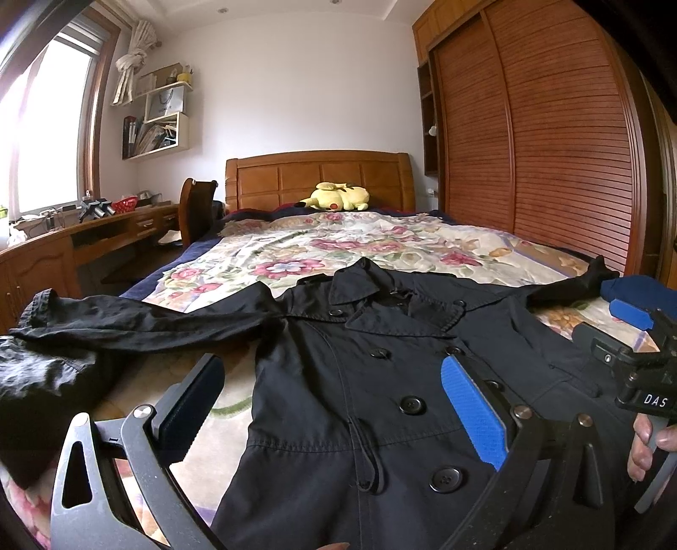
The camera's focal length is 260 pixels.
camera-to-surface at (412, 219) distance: 161 centimetres
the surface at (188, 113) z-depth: 154 centimetres
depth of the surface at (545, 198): 78 centimetres
